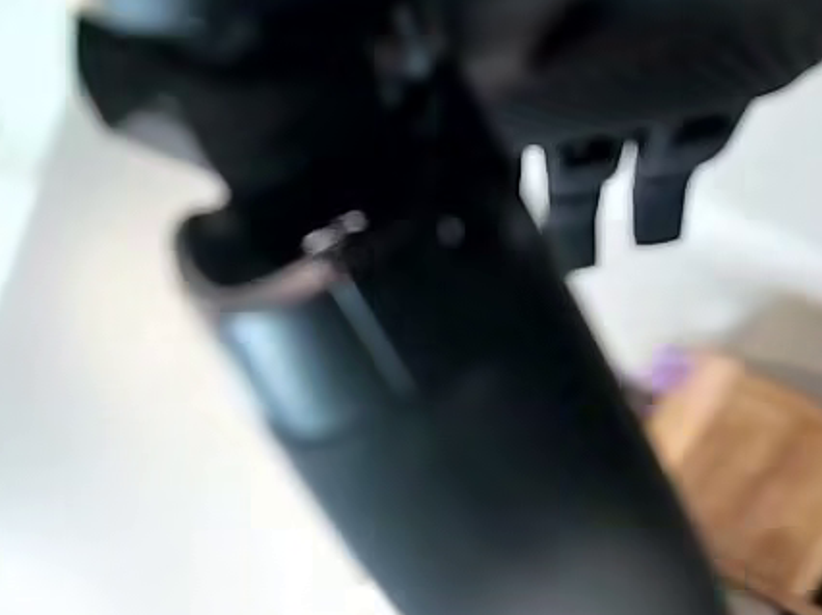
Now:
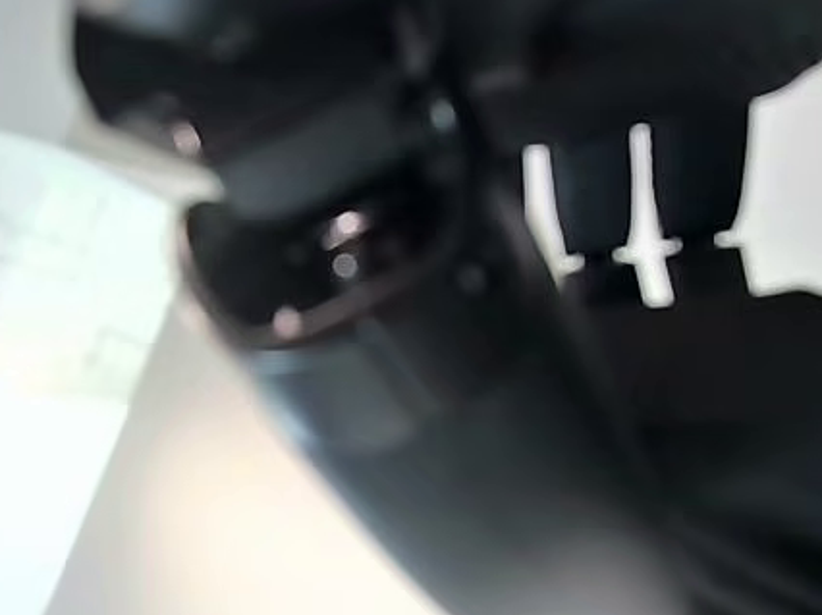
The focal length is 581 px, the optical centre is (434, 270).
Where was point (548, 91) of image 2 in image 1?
on the gripper
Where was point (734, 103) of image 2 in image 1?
on the gripper
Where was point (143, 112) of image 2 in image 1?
on the gripper
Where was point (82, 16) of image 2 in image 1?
on the gripper
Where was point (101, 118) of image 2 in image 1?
on the gripper
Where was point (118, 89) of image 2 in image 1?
on the gripper
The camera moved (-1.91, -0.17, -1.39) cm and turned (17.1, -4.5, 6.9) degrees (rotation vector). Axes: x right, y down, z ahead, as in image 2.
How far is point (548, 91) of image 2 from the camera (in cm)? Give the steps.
Match in image 1: it moves with the camera, so can't triangulate
Estimated depth ≈ 6.9 cm
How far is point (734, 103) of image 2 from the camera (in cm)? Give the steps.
Match in image 1: it moves with the camera, so can't triangulate
Estimated depth ≈ 7.6 cm
